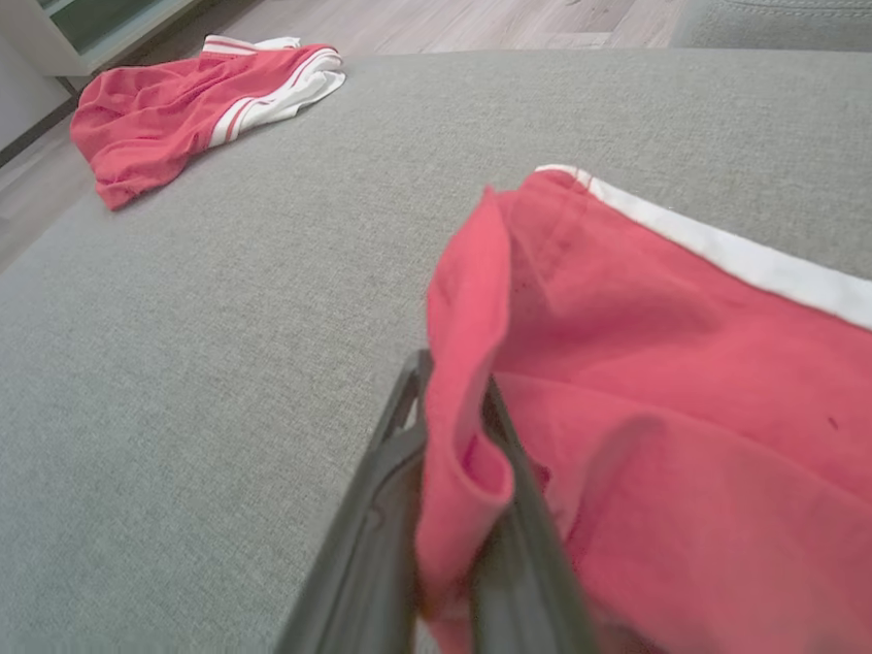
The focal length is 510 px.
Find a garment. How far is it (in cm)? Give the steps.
Pixel: (161, 110)
Edges: (84, 154), (299, 44)
Apparent span = sqrt((299 - 84)^2 + (154 - 44)^2) = 242 px
Physical span ≈ 20.6 cm
Distance = focal length * physical span / apparent span = 510 * 20.6 / 242 = 43.4 cm
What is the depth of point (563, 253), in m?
0.17
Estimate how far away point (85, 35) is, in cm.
166.5
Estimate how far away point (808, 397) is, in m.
0.14
